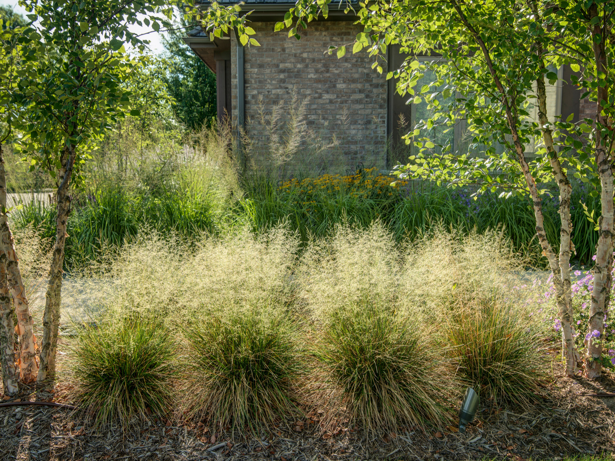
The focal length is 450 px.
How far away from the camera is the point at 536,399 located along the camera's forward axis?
2.60 metres

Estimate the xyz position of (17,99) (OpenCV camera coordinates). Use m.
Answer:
(-1.38, -0.62, 2.10)

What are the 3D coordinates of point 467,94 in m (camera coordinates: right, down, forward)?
(1.06, -0.90, 3.04)

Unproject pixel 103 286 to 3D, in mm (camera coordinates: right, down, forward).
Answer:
(-1377, 375, 3010)

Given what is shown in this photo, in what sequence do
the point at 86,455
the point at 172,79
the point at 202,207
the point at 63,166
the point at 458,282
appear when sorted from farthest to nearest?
1. the point at 172,79
2. the point at 202,207
3. the point at 458,282
4. the point at 63,166
5. the point at 86,455

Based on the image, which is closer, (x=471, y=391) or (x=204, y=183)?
(x=471, y=391)

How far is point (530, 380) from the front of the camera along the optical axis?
2641mm

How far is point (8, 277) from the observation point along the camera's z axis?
8.32 ft

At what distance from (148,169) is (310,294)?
3998 millimetres

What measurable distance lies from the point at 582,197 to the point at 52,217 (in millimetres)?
6693

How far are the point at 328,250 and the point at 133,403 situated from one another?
7.13 feet

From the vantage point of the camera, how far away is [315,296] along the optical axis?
2778 millimetres

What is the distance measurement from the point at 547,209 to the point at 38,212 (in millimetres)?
6432

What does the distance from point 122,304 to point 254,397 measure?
98cm

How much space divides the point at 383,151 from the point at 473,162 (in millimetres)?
4709

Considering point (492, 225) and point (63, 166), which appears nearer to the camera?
point (63, 166)

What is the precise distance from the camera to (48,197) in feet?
20.3

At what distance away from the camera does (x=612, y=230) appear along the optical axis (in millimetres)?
2682

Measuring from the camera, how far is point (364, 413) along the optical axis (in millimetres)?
2343

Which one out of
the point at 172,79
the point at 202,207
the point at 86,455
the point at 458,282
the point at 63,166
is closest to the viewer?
the point at 86,455

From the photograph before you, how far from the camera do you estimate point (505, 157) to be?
312cm

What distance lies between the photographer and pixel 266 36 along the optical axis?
25.0 feet
